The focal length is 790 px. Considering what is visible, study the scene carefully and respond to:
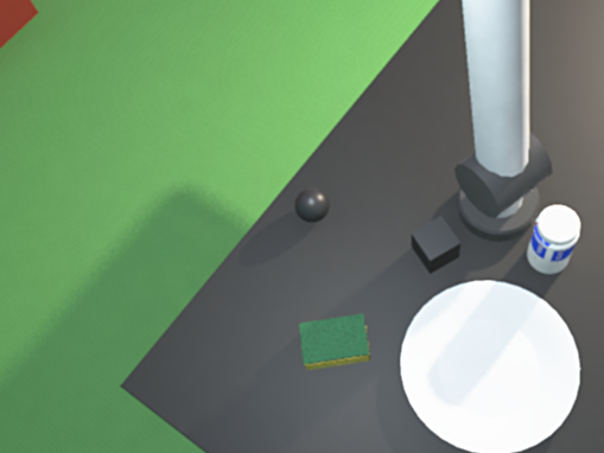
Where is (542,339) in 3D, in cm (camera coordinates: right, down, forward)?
(35.8, 16.9, 116.1)

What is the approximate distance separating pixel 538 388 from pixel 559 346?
2.71 inches

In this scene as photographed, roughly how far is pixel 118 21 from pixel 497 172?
174.3cm

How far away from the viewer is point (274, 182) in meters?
2.197

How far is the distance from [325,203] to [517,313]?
34.6cm

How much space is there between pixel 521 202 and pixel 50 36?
182.0 cm

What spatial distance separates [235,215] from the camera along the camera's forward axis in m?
2.169

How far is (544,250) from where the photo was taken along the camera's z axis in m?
1.145

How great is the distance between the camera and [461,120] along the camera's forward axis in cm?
135.5

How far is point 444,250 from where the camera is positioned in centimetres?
119.6

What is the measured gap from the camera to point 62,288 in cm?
214.5

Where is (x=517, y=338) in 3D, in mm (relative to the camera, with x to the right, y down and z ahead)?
(324, 168, 1172)

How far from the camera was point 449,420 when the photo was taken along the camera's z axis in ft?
3.697

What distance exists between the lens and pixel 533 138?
1133 millimetres

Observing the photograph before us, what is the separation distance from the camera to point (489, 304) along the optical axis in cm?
119.4

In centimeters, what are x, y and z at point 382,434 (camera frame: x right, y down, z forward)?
(11.7, 30.1, 114.5)
